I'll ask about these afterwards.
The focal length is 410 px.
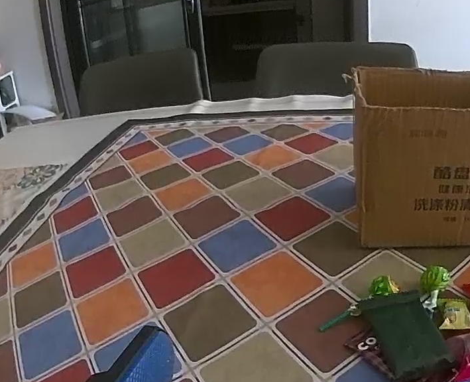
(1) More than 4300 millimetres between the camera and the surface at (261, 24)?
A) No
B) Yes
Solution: A
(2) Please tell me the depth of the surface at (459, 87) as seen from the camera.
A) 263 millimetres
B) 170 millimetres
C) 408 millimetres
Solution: C
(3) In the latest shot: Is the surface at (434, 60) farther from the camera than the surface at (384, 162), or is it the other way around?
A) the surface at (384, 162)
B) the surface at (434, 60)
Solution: B
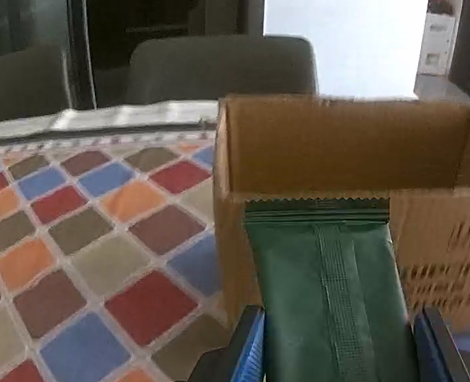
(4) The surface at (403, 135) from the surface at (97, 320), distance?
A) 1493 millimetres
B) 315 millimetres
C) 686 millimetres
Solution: B
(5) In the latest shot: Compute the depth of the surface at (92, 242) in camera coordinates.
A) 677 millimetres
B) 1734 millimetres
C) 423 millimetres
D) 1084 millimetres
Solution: C
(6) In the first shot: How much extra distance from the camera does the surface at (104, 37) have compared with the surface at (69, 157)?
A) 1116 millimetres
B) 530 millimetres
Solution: A
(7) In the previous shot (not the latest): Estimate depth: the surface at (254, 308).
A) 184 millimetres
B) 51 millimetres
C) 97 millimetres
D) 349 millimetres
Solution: D
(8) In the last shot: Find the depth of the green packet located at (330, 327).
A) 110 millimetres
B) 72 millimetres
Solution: A
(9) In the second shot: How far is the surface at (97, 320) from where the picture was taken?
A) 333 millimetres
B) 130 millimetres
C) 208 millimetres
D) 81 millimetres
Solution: A
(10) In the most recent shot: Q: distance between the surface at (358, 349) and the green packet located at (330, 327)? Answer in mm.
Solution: 10 millimetres
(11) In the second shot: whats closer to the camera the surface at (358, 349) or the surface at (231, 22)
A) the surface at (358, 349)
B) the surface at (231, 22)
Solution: A
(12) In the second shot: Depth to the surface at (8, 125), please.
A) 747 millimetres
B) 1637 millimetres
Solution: A
